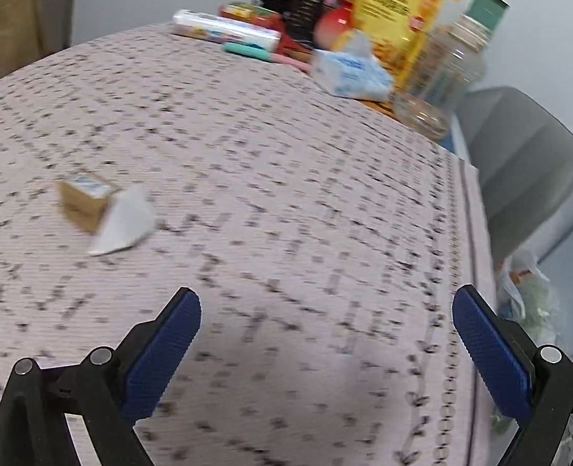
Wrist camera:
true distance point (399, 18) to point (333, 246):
55.9cm
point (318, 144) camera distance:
37.0cm
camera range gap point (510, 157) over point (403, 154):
25.5cm
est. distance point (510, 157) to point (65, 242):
93.1cm
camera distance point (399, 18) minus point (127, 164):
27.0cm
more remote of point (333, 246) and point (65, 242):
Point (333, 246)
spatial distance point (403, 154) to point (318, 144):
14.5cm
